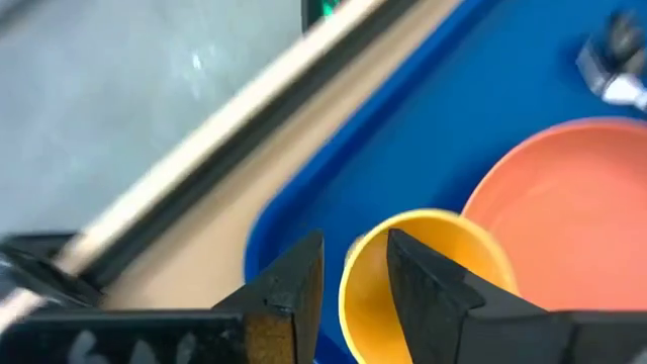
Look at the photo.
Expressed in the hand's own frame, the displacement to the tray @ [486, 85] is 146 millimeters right, 38 millimeters up and 238 millimeters forward.
